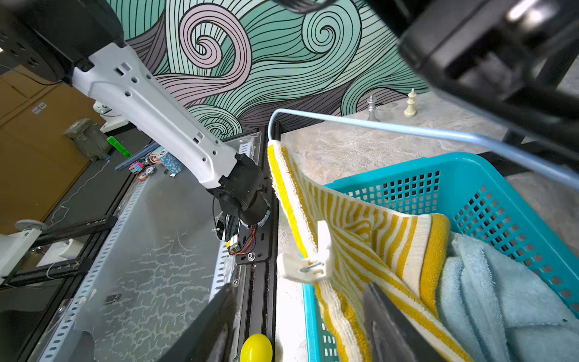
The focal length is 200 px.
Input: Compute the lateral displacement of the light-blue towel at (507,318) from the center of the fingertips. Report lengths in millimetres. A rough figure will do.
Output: 193 to the right
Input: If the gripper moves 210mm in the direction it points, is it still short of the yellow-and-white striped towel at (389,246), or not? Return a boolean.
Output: False
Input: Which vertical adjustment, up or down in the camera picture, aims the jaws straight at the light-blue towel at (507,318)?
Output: down
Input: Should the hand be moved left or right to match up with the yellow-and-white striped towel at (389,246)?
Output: right
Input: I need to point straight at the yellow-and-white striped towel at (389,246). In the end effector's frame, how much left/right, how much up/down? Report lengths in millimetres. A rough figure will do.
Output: 124 to the right / 109 down
